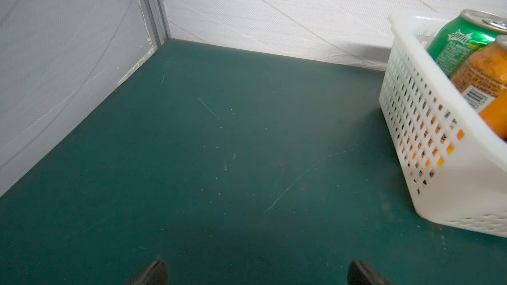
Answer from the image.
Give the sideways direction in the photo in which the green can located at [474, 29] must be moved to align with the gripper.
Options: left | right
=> left
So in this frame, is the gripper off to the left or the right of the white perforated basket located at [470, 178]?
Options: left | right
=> left
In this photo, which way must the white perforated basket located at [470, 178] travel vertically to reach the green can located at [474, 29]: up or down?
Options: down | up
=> up
